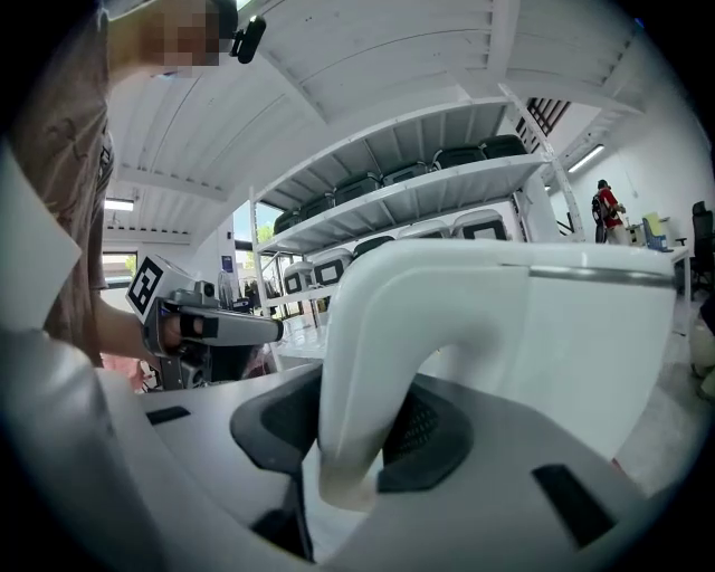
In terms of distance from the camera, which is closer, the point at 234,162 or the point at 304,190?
the point at 304,190

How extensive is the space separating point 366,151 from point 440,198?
1.914 ft

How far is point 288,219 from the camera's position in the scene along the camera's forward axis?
1.204 metres

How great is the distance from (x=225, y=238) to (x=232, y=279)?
1163 millimetres

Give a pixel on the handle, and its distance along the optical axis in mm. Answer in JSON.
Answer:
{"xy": [368, 368], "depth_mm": 60}

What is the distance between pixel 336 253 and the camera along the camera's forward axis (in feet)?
3.556

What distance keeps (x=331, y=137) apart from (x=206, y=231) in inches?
122.13

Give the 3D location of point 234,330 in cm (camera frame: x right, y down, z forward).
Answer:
(-11.7, 4.5, 13.4)

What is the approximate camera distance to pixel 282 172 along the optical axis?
189.4 centimetres

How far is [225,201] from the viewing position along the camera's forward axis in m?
2.144

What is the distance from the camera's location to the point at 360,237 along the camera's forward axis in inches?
58.92

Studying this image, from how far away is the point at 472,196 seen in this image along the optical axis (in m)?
0.958

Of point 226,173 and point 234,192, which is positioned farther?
point 234,192

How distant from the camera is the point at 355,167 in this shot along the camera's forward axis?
1130mm

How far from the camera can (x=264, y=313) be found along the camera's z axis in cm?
117.4

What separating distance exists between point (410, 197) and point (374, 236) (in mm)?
623

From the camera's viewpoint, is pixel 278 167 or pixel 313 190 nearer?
pixel 313 190

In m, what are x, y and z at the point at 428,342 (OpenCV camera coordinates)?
(0.028, 0.024, 0.062)
